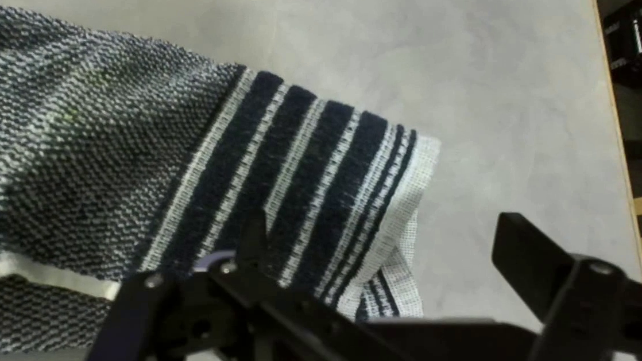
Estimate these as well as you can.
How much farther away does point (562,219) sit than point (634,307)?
207 mm.
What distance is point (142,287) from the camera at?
102 mm.
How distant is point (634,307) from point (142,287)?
126 mm.
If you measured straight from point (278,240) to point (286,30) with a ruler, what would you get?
133 mm.
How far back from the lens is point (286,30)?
257 mm.
